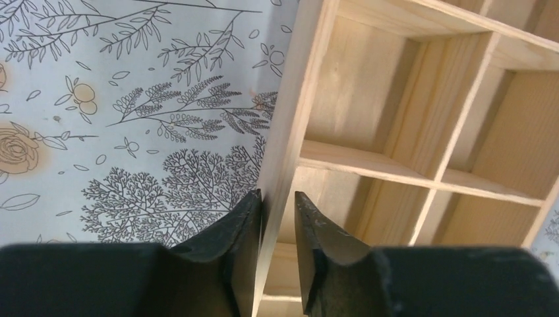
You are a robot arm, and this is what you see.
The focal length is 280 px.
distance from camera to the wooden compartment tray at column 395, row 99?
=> ~17.6 cm
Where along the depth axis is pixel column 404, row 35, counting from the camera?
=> ~16.3 cm
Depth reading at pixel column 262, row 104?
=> ~16.8 cm
